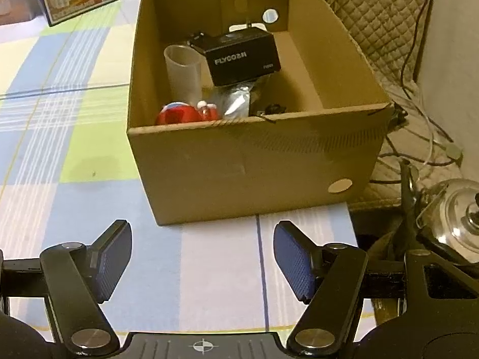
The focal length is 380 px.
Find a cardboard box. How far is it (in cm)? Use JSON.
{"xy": [315, 154], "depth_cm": 30.9}
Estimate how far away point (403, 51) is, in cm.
90.8
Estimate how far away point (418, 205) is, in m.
0.550
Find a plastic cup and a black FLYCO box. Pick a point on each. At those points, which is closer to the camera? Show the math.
Plastic cup: pixel (184, 57), depth ≈ 46.4 cm
Black FLYCO box: pixel (244, 55), depth ≈ 41.2 cm
Compare the depths: 41.2 < 46.4
Closer: black FLYCO box
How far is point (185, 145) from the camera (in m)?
0.293
